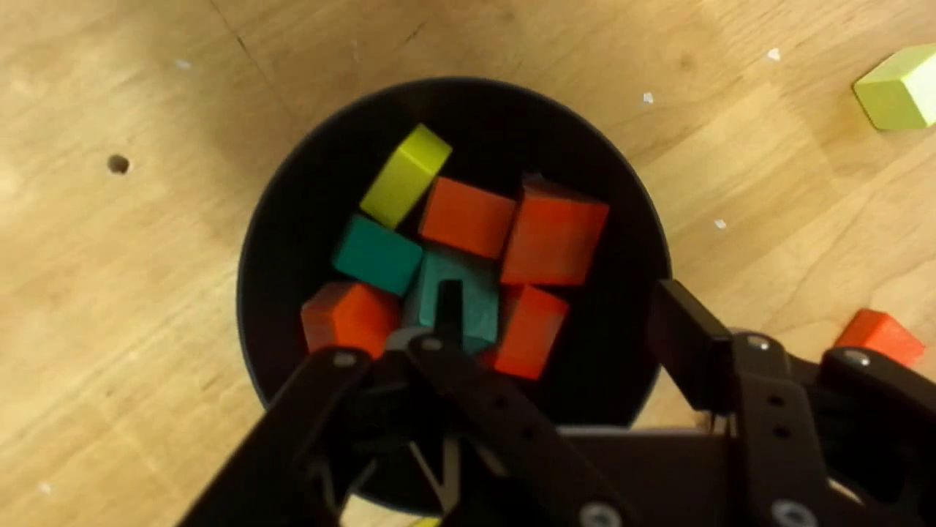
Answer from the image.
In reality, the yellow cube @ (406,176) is 2.0 cm wide.
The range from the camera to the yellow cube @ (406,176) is 22.2 cm.
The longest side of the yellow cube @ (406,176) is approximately 4.4 cm.
